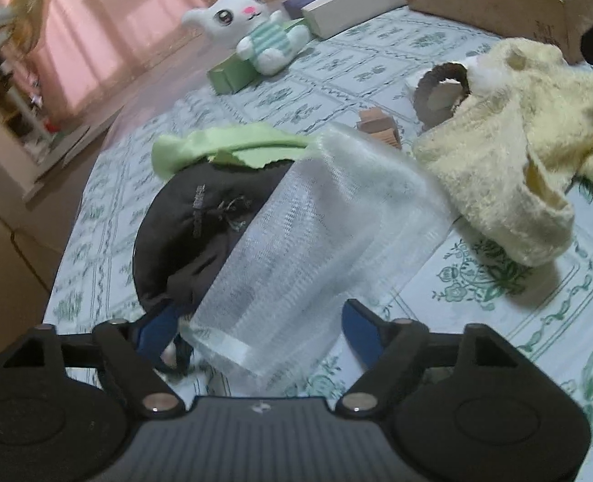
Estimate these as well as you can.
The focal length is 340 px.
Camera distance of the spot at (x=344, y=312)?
Close to 6 inches.

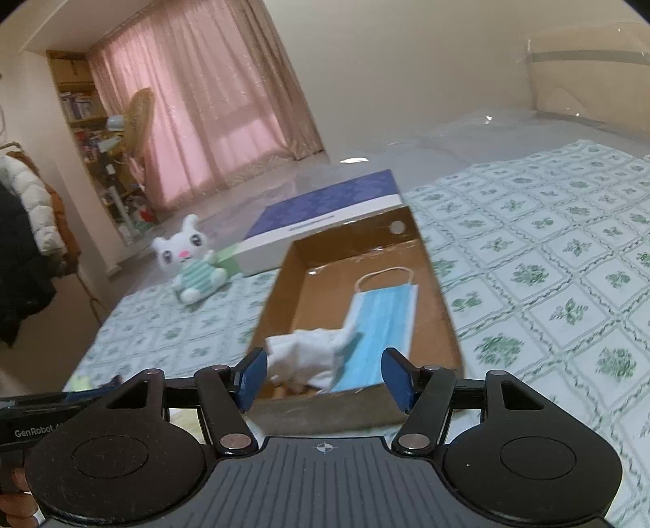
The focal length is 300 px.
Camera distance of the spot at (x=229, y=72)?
Close to 66 inches.

